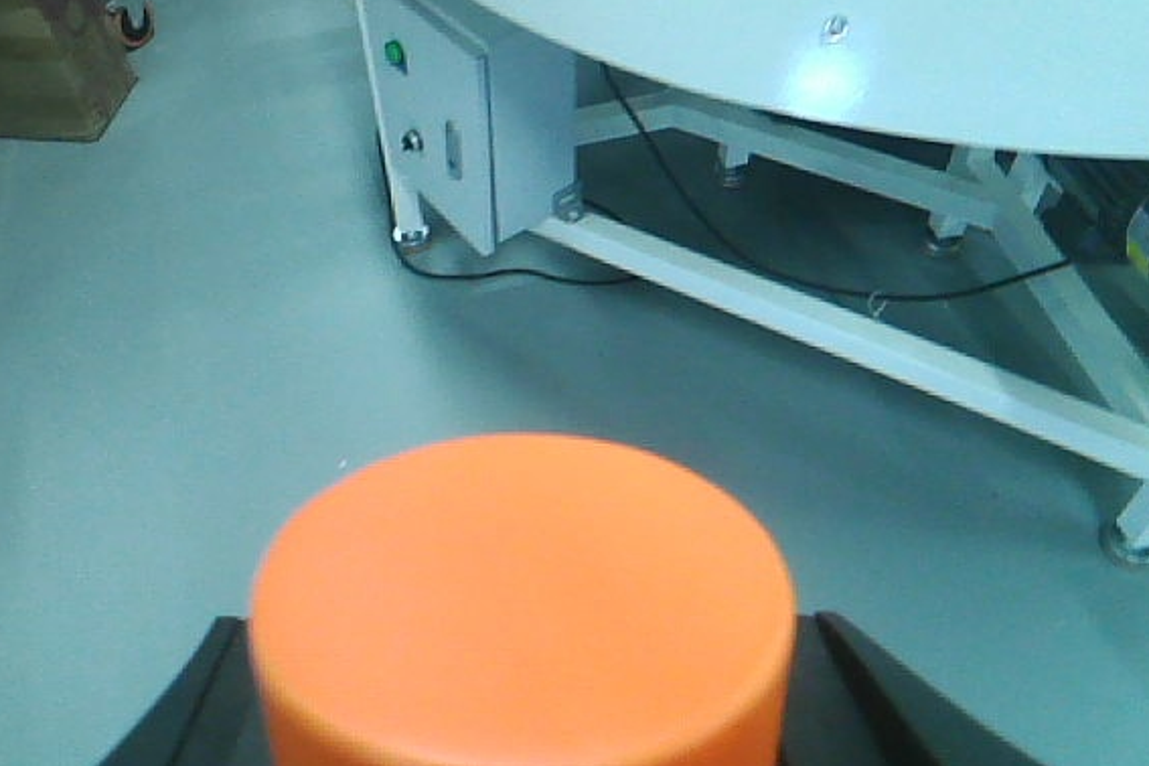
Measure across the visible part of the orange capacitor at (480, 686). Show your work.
Actual span ≈ 4.1 cm
Opposite edges: (260, 686), (787, 686)
Span in pixels = 787 − 260 = 527 px
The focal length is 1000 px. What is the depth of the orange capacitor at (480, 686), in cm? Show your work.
Distance = focal length × actual span ÷ span in pixels = 1000 × 4.1 ÷ 527 = 7.8 cm
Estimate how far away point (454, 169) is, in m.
1.31
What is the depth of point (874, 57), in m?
0.74
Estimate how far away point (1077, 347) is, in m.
1.25
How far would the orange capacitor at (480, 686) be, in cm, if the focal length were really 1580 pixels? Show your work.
Distance = focal length × actual span ÷ span in pixels = 1580 × 4.1 ÷ 527 = 12.3 cm
